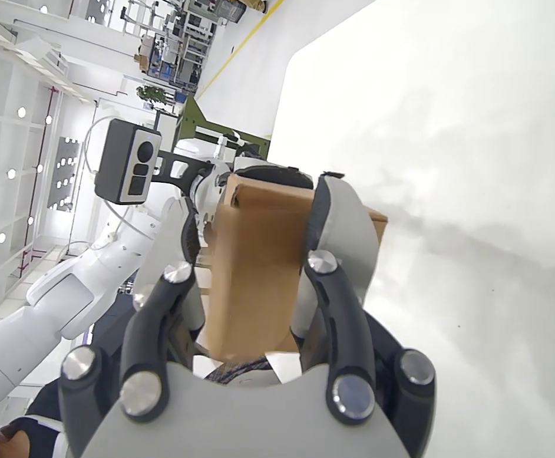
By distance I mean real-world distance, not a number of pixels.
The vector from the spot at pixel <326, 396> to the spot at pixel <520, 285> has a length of 22 cm.
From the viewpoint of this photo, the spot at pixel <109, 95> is 550 cm away.
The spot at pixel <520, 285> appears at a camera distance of 21 cm.
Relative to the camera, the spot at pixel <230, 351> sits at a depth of 14 cm.
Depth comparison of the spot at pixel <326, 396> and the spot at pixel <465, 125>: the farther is the spot at pixel <465, 125>.
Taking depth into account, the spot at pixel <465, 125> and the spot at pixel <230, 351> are 27 cm apart.
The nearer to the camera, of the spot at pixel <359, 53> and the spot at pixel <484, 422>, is the spot at pixel <484, 422>.
